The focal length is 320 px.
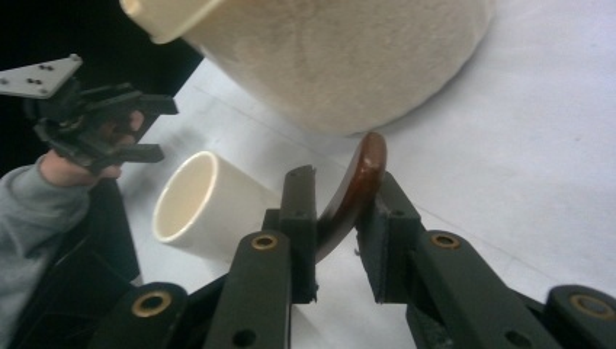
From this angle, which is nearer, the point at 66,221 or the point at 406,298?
the point at 406,298

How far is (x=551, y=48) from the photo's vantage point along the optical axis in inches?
6.55

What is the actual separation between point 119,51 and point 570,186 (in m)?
1.257

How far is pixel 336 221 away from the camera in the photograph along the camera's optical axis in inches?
3.48

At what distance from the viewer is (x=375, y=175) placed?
0.084 metres

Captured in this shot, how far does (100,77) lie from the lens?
1051mm

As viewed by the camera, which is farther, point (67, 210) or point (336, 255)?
point (67, 210)

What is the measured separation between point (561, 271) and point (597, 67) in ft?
0.325

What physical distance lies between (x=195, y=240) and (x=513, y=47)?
0.215 metres

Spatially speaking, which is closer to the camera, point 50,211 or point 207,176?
point 207,176

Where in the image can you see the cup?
(192, 202)

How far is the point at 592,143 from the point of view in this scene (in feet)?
0.443

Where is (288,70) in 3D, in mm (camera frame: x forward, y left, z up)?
(159, 10, 52)

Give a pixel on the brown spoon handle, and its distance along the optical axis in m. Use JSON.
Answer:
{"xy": [356, 192], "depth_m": 0.085}

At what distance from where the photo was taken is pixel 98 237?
17.22 inches

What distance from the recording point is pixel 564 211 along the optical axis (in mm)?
130

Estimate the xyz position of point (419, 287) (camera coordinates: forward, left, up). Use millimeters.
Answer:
(72, -26, -26)

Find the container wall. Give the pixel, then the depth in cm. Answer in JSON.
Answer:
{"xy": [342, 66], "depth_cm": 15.4}

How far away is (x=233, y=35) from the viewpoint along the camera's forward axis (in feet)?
0.474

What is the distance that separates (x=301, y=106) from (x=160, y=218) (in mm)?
117
